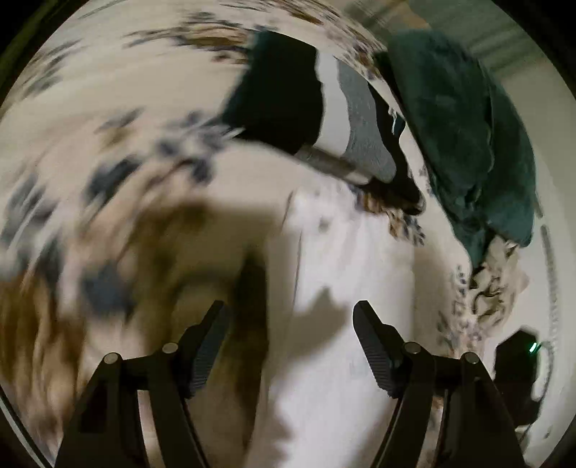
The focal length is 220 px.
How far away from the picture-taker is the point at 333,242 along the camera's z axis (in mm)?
196

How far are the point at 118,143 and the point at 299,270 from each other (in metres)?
0.17

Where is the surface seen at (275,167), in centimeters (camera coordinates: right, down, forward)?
(-1.2, -6.8, 18.2)

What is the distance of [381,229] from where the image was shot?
239mm

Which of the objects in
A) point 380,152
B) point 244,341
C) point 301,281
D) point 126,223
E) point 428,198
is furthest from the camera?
point 428,198

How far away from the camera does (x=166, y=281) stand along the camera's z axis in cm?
11.9

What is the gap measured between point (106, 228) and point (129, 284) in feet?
0.13

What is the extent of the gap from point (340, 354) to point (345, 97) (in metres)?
0.27

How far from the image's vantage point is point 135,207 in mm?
115

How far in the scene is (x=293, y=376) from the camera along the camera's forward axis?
0.15 meters

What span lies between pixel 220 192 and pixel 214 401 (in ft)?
0.48

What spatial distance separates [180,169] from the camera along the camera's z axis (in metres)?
0.14

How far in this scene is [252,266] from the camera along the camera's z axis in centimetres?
15.2

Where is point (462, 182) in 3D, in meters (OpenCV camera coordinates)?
(0.388, -0.143, 0.370)

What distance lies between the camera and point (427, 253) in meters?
0.30

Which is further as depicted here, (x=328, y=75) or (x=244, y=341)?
(x=328, y=75)

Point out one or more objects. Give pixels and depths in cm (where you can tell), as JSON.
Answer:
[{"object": "white garment", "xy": [342, 288], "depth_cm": 19.2}, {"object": "floral cover", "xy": [108, 151]}, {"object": "dark green blanket", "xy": [468, 144]}]

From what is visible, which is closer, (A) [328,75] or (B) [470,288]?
(A) [328,75]
